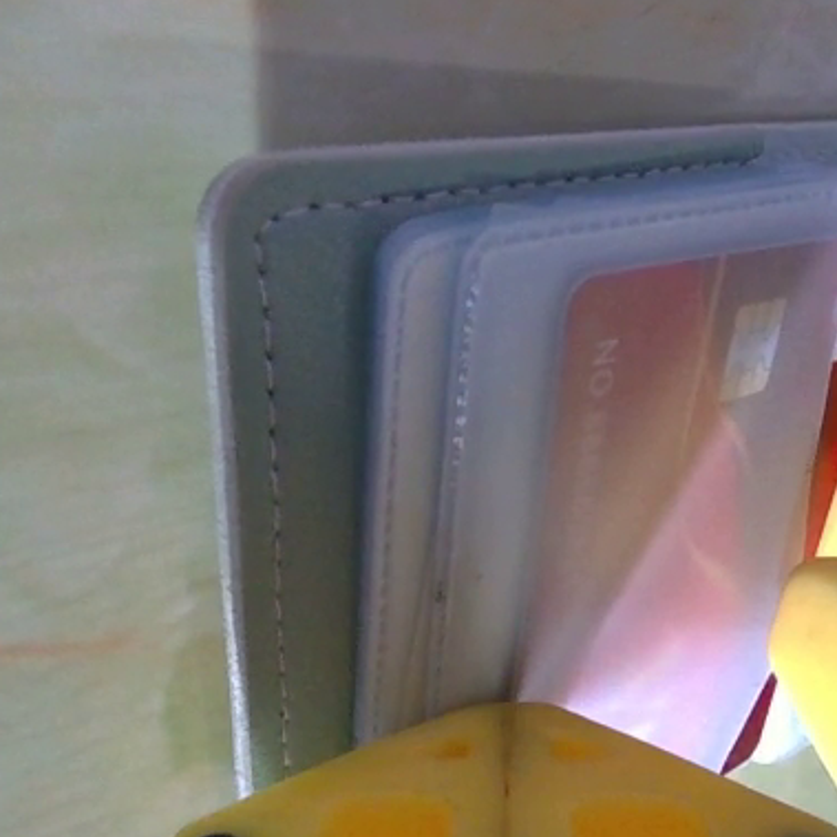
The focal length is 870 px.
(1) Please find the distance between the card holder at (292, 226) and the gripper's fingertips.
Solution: About 6 cm.
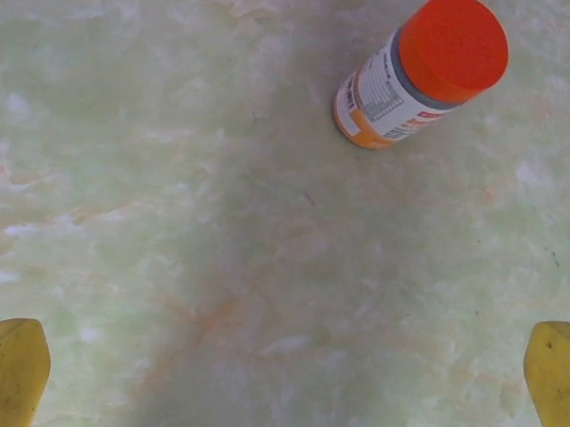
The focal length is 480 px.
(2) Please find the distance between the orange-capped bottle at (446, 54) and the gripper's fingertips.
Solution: About 17 cm.
